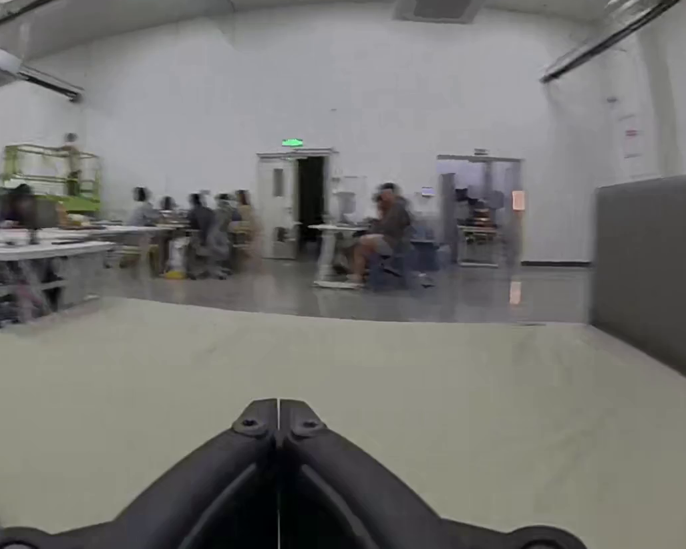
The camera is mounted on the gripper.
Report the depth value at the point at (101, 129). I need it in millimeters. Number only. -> 6796
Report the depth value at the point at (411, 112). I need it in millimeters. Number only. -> 6688
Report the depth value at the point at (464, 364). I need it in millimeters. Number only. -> 951
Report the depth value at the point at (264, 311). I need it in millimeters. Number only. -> 3382
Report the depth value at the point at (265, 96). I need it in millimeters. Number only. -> 6709
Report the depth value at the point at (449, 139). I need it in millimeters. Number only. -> 6735
